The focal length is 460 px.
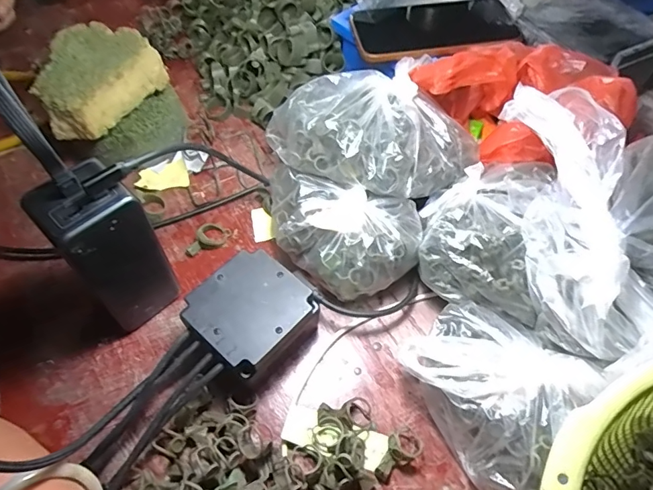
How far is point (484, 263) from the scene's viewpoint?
1.102 feet

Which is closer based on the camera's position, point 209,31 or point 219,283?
point 219,283

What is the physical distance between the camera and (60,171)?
26.0 centimetres

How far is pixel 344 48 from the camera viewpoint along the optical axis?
508mm

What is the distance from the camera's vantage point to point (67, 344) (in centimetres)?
36.4

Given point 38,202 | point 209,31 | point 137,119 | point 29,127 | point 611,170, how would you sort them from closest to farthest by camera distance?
point 29,127
point 38,202
point 611,170
point 137,119
point 209,31

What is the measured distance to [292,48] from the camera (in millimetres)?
491

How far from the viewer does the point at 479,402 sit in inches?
12.04

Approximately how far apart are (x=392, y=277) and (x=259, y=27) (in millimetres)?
334

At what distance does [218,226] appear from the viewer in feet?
1.403

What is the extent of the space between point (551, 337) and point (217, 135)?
0.369 m

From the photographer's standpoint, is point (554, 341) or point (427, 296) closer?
point (554, 341)

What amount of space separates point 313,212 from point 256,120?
0.184 metres

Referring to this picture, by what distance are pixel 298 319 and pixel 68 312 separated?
0.193m

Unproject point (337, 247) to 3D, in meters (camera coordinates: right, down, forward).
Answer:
(0.009, 0.002, 0.355)

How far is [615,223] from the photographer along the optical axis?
29.2 cm

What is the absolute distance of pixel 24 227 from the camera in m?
0.416

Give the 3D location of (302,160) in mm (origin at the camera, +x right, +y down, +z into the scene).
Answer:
(-19, -68, 370)

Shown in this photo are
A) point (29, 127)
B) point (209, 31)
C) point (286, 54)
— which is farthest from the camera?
point (209, 31)

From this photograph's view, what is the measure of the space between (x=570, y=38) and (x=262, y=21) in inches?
13.04

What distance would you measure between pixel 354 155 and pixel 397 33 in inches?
15.19

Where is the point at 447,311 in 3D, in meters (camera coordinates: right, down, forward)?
(0.092, 0.050, 0.351)

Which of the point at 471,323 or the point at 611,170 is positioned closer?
the point at 611,170
